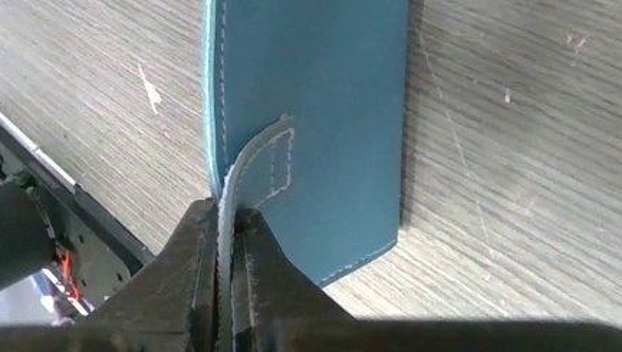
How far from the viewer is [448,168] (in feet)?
0.63

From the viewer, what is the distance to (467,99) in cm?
17.8

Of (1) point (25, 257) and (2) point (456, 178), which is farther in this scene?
(1) point (25, 257)

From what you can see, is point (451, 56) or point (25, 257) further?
point (25, 257)

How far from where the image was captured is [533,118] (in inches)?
6.62

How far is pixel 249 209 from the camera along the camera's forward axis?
0.469ft

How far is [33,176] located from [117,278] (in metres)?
0.10

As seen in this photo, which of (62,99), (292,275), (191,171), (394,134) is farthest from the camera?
(62,99)

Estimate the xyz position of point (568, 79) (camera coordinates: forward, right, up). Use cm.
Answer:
(15.9, 6.2, 2.4)

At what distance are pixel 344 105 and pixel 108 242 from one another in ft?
0.78

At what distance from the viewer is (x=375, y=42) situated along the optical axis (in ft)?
0.53

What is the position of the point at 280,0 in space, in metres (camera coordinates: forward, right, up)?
(0.127, -0.006, 0.036)

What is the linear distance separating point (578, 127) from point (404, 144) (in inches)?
2.05

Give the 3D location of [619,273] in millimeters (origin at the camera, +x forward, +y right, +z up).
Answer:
(170, 79, -25)

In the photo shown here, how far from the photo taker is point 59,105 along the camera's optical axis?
34.6 cm

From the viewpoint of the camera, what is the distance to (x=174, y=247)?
112mm

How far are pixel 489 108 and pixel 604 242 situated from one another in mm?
45

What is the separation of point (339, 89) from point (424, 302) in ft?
0.32

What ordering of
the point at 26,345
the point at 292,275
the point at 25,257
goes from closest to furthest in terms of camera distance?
1. the point at 26,345
2. the point at 292,275
3. the point at 25,257

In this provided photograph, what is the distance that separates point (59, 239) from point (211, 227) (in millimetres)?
298

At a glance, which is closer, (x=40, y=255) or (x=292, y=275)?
(x=292, y=275)

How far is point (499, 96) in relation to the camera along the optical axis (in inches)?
6.76

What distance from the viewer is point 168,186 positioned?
30.0 centimetres
